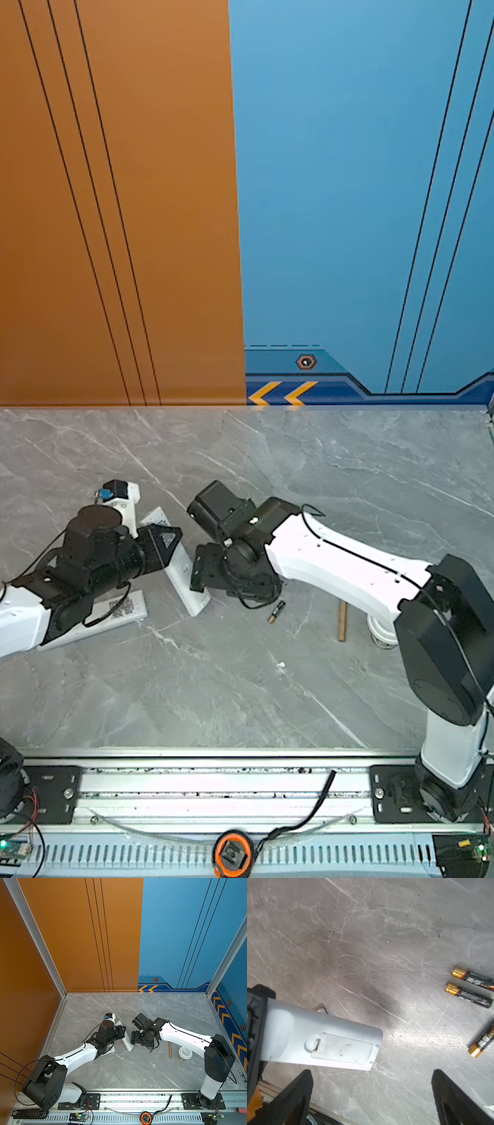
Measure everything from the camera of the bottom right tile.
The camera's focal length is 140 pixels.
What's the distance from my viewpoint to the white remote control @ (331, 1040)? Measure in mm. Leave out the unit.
134
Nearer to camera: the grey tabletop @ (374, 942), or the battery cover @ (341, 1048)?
battery cover
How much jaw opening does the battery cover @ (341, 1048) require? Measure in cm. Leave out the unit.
2.5
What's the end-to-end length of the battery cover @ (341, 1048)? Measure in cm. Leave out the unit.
5.9
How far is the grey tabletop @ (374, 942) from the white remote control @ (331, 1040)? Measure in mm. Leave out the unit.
127
